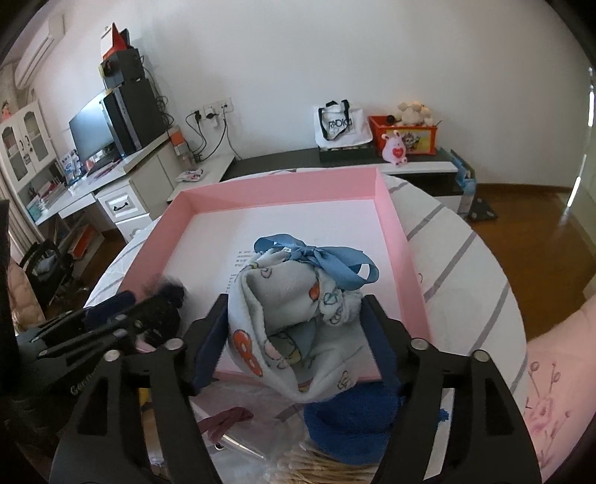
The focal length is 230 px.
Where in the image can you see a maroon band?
(231, 417)

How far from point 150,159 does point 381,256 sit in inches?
45.15

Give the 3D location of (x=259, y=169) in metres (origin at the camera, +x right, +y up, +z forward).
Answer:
(-0.180, 0.360, 1.122)

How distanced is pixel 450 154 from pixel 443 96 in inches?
13.49

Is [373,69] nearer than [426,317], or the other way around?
[426,317]

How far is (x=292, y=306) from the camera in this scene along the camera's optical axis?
0.343 ft

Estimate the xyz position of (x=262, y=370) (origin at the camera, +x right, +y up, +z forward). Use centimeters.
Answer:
(-1.3, -5.4, 8.5)

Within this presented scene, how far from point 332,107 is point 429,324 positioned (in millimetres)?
1094

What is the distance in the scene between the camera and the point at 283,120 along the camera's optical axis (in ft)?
3.62

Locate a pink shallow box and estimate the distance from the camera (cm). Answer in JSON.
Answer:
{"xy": [402, 238], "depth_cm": 17.9}

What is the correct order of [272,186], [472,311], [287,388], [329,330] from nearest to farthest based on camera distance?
[287,388], [329,330], [472,311], [272,186]

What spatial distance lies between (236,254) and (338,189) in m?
0.15

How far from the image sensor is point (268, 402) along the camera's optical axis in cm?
13.6

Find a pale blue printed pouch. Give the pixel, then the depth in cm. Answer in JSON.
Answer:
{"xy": [287, 309], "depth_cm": 10.4}

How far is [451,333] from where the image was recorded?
0.14m

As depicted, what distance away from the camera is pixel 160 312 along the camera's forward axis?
16.1 cm

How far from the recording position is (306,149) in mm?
1200

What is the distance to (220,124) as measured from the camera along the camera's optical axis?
44.19 inches

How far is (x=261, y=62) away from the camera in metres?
0.88

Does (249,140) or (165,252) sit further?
(249,140)
